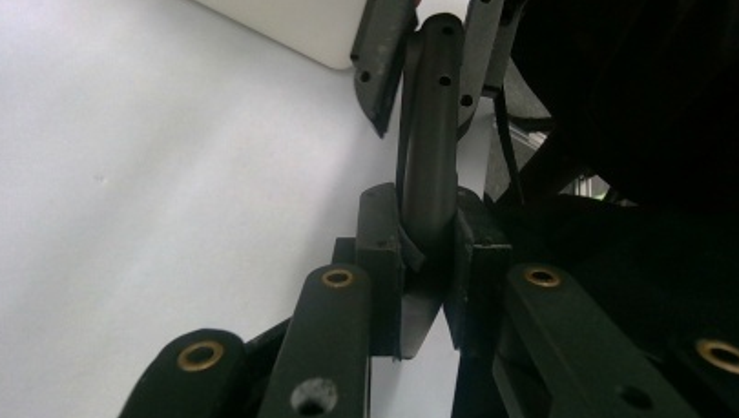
Query: Taking depth into account, what's the distance between the case located at (429,148) and the spot at (314,167)? Use cm.
Result: 20.0 cm
Query: What depth would a depth sensor at the camera report for the case located at (429,148)? Use cm.
Result: 9.2 cm
Query: depth from camera for the spot at (145,334)
Use cm.
Result: 20.5 cm
Query: is the spot at (314,167) closer than 10 cm to the camera
Result: no
